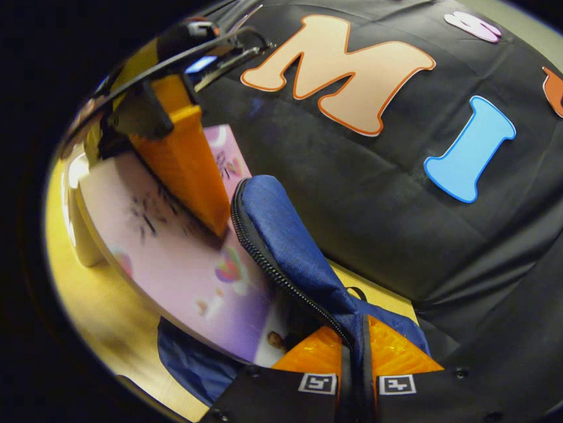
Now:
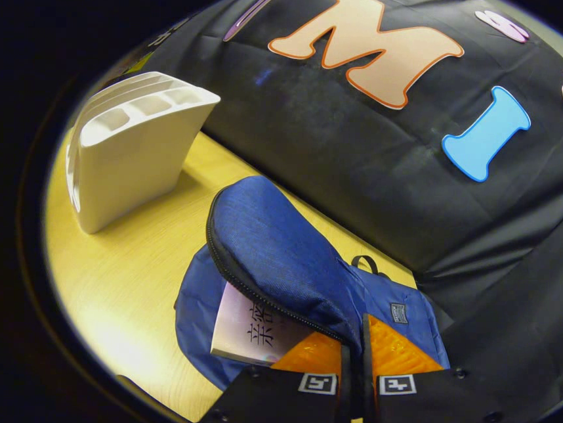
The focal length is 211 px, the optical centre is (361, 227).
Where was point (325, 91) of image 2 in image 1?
[300, 124]
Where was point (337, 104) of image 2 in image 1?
[313, 137]
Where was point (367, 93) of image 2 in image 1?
[341, 122]
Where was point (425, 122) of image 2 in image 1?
[404, 146]
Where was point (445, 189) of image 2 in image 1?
[434, 214]
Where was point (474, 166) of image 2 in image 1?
[461, 187]
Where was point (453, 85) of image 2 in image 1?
[429, 103]
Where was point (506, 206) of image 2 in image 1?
[502, 224]
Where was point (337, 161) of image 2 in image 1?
[319, 196]
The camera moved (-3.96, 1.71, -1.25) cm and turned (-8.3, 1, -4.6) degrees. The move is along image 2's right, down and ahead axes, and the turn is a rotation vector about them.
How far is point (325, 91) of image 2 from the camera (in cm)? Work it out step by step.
In image 1: (300, 124)
Lens distortion: too large to triangulate
Estimated depth ~ 36.3 cm
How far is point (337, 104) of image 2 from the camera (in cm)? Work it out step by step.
In image 1: (313, 137)
Lens distortion: too large to triangulate
Estimated depth ~ 38.2 cm
